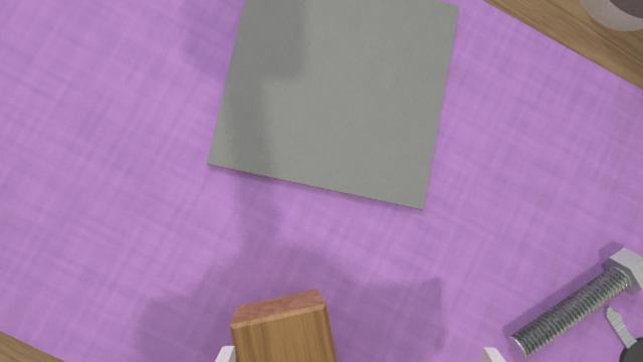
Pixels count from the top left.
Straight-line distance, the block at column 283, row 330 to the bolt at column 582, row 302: 6 inches.
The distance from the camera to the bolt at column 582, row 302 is 8 inches.
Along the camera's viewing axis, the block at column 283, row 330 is 7 inches out.
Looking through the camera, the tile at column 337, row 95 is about 8 inches away.
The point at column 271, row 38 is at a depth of 8 inches.
